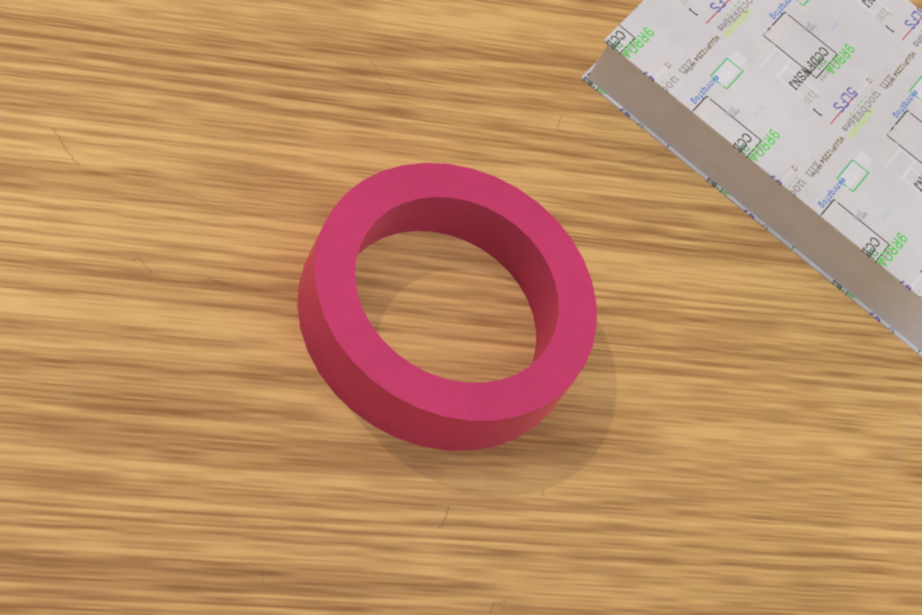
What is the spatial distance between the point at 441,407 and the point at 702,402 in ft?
0.384

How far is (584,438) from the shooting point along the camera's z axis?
30.39 inches

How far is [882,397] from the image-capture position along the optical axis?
82.5cm

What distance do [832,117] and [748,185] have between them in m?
0.047

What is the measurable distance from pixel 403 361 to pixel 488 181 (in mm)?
88

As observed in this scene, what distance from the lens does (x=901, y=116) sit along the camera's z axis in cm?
86.6

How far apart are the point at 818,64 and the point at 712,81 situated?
52 millimetres

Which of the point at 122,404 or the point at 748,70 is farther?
the point at 748,70

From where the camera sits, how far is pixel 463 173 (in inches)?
30.85

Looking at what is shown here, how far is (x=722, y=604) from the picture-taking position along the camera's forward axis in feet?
2.479

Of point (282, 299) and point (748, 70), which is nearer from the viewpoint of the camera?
point (282, 299)

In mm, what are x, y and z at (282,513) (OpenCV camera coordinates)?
(-60, 69, 719)

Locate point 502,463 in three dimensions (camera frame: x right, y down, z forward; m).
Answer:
(0.015, 0.055, 0.756)

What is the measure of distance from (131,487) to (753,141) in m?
0.285

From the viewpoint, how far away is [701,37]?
33.56 inches

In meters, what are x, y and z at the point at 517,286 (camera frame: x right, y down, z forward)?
(0.021, -0.008, 0.796)

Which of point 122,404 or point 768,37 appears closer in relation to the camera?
point 122,404

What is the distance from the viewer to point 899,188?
84.6 cm

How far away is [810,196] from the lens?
829mm

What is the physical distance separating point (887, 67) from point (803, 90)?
45 millimetres

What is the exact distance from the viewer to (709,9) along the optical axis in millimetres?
862
